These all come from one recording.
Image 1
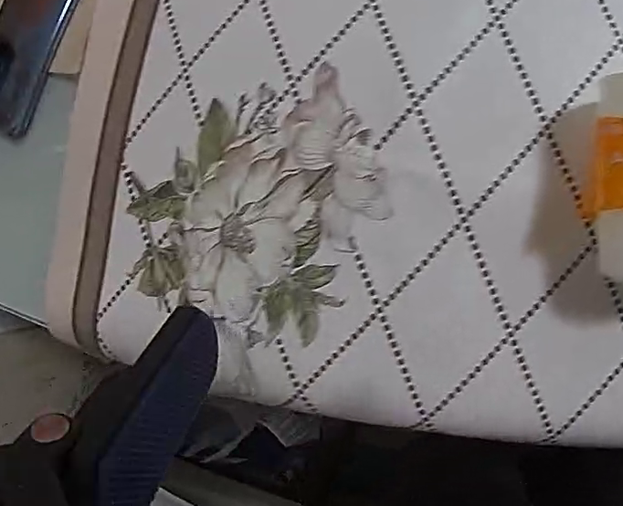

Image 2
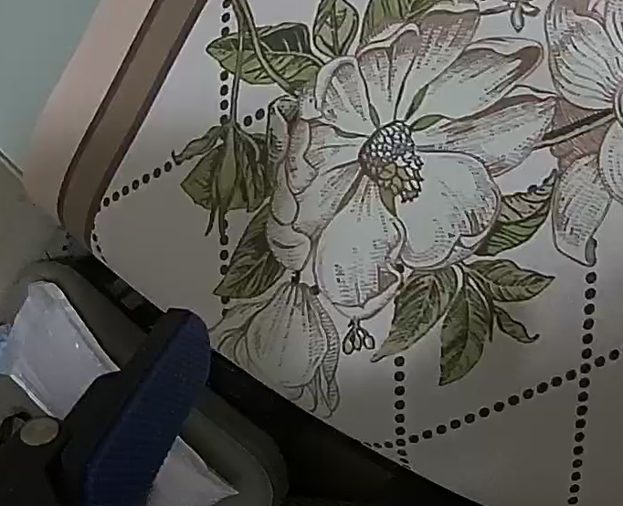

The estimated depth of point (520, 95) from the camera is 151 mm.
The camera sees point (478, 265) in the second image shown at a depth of 165 mm.
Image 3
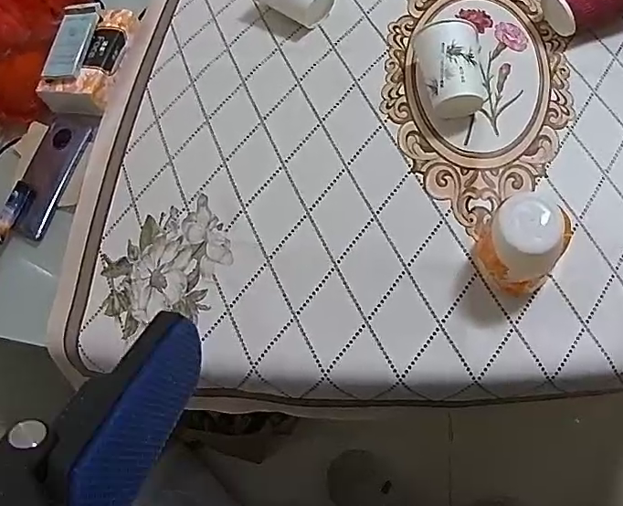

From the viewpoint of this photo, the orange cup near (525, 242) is 435 mm away.
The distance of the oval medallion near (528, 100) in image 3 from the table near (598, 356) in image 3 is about 296 mm.
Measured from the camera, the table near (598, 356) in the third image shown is 476 mm away.
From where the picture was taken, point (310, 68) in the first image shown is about 299 mm away.
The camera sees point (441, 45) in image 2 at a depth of 156 mm.
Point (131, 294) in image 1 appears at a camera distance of 337 mm.
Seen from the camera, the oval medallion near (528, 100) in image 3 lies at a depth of 579 mm.
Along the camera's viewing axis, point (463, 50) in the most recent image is 544 mm out.
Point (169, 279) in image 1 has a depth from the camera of 329 mm.
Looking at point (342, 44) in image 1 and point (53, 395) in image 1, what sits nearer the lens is point (342, 44) in image 1.
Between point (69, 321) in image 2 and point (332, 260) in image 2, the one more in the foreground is point (332, 260) in image 2.
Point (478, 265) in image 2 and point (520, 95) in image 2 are 53 mm apart.
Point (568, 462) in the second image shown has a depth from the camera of 165 mm.
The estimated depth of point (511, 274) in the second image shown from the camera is 162 mm.
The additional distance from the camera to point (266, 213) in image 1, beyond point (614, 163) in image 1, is 101 mm.
